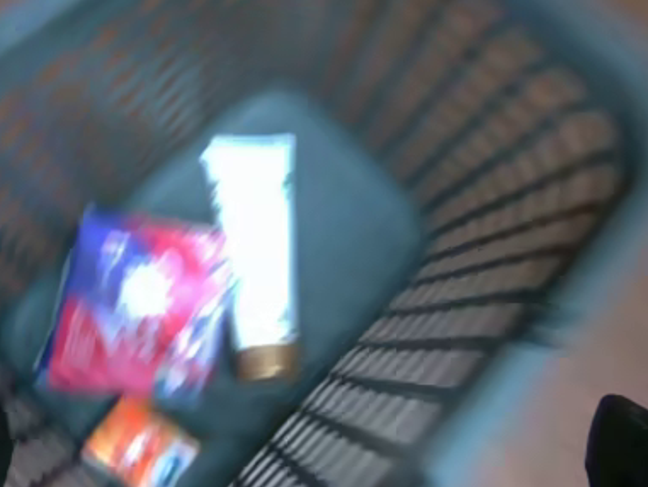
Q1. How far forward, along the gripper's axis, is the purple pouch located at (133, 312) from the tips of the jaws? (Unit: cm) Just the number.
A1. 27.0

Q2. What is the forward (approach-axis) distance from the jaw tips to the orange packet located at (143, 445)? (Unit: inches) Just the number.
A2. 9.1

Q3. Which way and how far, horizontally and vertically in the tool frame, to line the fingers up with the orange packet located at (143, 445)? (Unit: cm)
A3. 11.0 to the left, 25.7 down

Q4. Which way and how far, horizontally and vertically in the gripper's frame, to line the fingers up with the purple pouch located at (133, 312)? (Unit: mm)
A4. 115 to the left, 163 down

